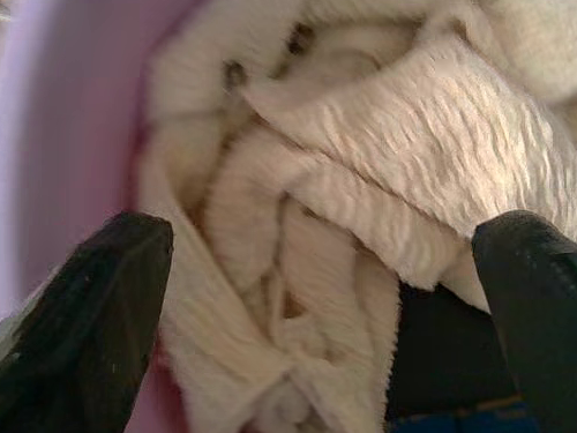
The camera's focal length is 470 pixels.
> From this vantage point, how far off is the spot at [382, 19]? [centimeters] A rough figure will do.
16 cm
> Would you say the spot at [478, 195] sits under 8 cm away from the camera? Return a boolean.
false
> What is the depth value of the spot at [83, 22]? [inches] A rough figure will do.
5 in
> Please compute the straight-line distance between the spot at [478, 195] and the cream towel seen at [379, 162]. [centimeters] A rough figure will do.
3 cm
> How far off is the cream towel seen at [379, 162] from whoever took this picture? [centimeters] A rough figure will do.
14 cm
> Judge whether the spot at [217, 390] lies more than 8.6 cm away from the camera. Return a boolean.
true
